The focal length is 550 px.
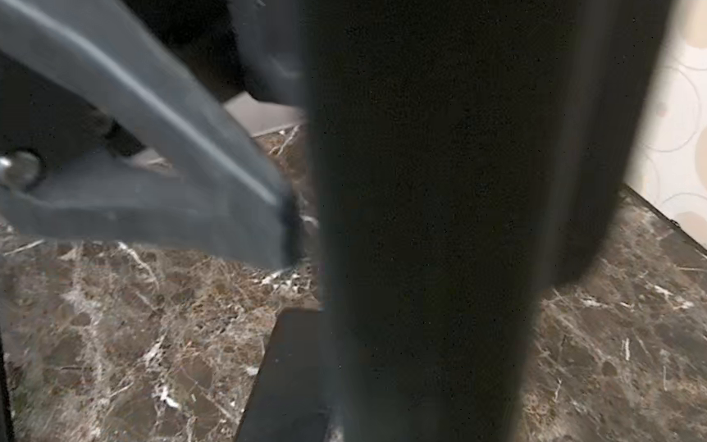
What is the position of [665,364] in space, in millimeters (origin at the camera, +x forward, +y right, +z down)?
(516, 315, 135)

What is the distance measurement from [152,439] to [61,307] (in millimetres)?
169

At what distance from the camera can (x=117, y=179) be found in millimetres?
109

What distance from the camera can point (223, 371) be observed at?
0.509 metres

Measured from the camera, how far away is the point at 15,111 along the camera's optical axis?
10.5 cm

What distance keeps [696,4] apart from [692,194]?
8.60 inches

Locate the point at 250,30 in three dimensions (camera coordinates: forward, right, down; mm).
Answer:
(141, -24, -44)

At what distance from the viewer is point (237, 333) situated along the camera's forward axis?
0.536 m

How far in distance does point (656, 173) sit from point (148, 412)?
65.6 centimetres

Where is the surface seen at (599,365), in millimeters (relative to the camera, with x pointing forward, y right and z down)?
(515, 245, 134)

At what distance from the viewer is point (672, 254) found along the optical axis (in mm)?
623

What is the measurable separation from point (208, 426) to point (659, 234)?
548mm

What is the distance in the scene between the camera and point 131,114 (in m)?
0.080

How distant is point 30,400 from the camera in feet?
1.614

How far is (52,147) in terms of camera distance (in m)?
0.111

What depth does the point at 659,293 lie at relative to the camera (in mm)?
579
